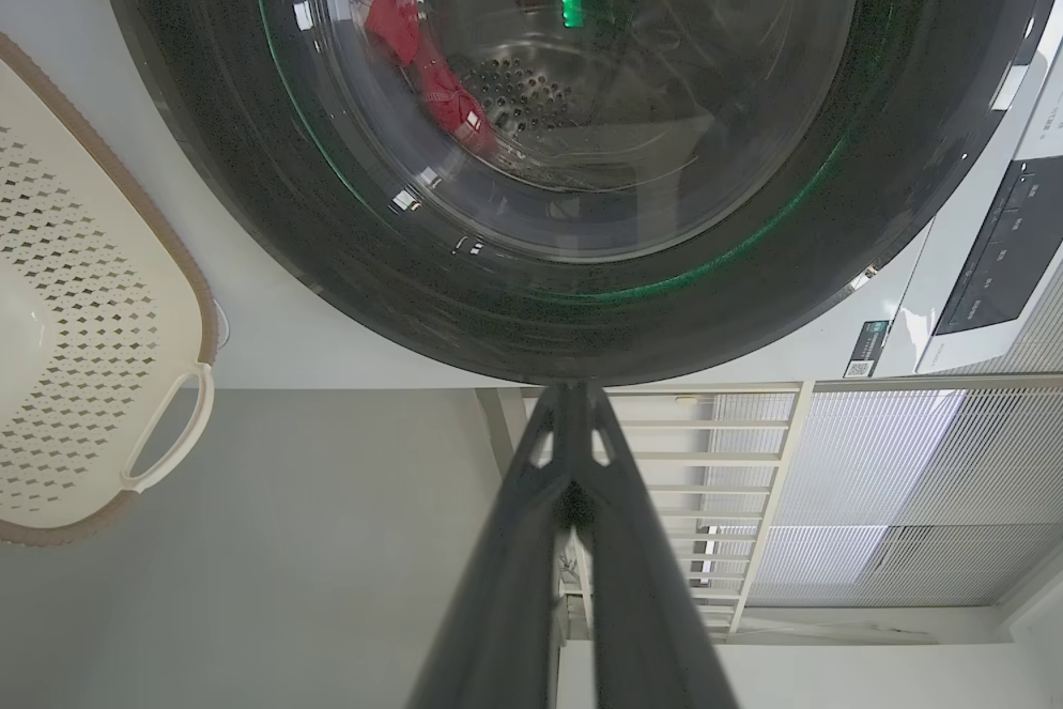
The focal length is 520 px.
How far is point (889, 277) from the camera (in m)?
0.42
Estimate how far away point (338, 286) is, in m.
0.38
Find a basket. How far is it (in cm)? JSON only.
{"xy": [102, 292], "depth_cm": 42.3}
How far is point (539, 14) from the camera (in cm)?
37.0
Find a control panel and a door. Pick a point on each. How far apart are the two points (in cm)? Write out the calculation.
Control panel: at (1019, 237), depth ≈ 38.9 cm
Door: at (240, 207), depth ≈ 34.7 cm
Gap across the image ≈ 56.8 cm
Depth gap = 38.9 − 34.7 = 4.2 cm
Straight-line distance = √(gap across the image² + depth gap²) = √(56.8² + 4.2²) = 57.0 cm
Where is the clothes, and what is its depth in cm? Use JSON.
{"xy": [399, 3], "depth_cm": 35.4}
